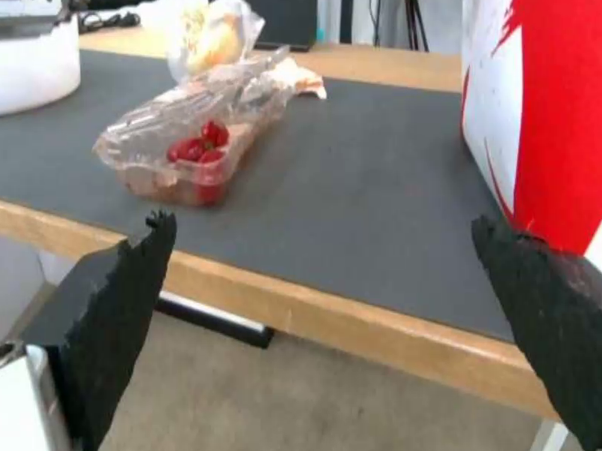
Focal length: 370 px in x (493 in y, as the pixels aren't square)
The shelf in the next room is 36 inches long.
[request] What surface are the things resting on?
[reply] They are on a dark grey tabletop with a light wooden edge.
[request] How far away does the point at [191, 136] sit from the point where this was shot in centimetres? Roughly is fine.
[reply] about 32cm
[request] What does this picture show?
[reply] It shows a gripper's two dark fingers in front of a table that holds a clear plastic package with red items inside and a large red-and-white object.
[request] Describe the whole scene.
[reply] A table with a dark grey top and a light wooden edge stands on a plain floor, with two black gripper fingers in front of it. On the table are a clear plastic package with red items in it, a clear bag behind that, and a white object at the left. A large red-and-white object stands at the right.
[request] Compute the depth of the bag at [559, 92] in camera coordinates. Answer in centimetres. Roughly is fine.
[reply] about 15cm
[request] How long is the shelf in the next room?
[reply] 36 inches
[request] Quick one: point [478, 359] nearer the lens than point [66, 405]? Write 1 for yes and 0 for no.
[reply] 0
